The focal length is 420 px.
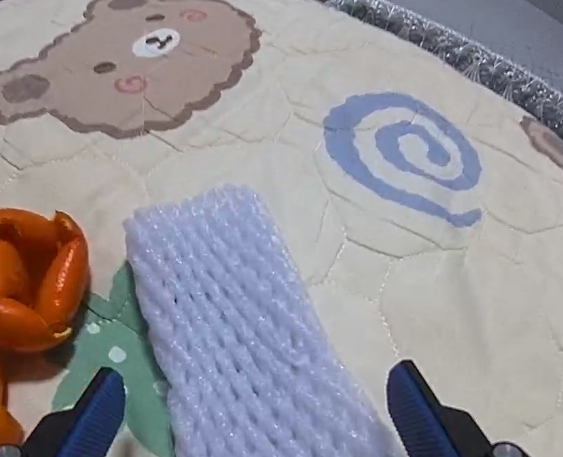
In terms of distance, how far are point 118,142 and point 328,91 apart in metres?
0.145

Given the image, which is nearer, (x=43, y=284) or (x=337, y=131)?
(x=43, y=284)

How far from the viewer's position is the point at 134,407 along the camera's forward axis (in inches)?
5.52

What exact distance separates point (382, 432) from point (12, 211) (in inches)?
6.36

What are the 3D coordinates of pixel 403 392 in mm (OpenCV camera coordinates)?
(33, 44, 103)

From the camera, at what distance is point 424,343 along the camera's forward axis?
6.65 inches

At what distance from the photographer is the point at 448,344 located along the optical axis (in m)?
0.170

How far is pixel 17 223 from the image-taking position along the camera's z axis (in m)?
0.146

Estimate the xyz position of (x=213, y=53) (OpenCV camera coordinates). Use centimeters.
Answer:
(-4.9, -13.4, 29.5)

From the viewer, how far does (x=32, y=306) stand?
14.6 cm

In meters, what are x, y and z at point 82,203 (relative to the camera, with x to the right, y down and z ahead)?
(-0.101, -0.014, 0.195)

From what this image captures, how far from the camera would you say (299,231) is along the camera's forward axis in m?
0.200

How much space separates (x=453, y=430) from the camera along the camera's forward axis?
3.17 inches

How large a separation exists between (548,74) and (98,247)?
38.77 inches

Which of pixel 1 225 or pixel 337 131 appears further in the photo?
pixel 337 131

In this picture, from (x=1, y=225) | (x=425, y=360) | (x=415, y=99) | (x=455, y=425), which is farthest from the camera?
(x=415, y=99)

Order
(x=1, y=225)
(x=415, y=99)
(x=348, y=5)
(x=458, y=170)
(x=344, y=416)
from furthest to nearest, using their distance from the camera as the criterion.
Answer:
(x=348, y=5) → (x=415, y=99) → (x=458, y=170) → (x=1, y=225) → (x=344, y=416)

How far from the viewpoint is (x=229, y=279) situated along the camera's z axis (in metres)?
0.149

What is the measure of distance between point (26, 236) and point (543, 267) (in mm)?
262

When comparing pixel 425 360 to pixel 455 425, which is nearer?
pixel 455 425

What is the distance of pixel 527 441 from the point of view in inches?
5.56

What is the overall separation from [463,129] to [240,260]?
0.209 m

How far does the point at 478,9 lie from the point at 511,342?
42.99 inches
